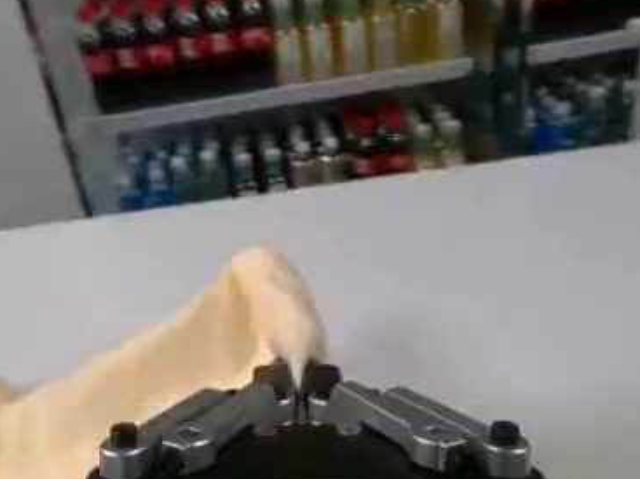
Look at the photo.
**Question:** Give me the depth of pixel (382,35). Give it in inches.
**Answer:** Around 50.5 in.

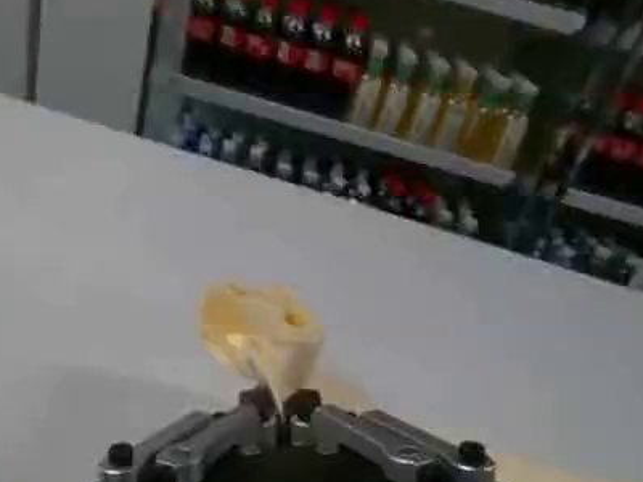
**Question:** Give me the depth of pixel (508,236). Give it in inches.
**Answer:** Around 53.9 in.

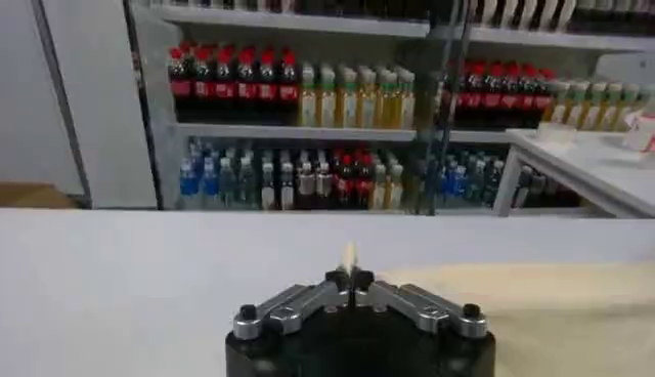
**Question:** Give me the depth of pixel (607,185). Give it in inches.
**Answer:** Around 29.2 in.

